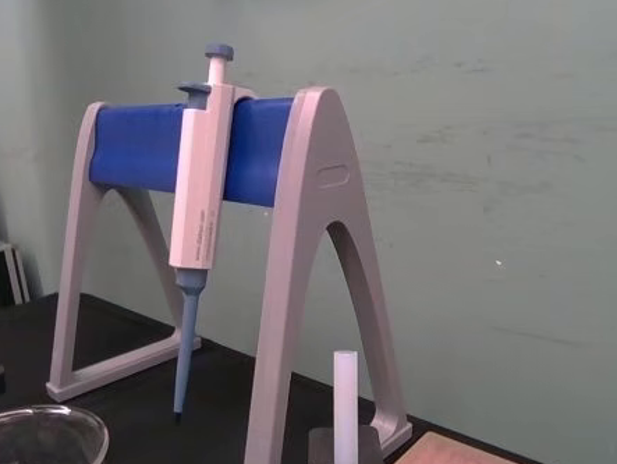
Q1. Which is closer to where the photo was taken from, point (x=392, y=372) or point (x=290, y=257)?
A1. Point (x=290, y=257)

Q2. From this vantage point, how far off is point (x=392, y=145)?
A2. 73.7 cm

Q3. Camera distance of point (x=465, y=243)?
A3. 69.9 cm

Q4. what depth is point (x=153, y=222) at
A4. 56.9 cm

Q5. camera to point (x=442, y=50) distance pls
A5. 66.6 cm

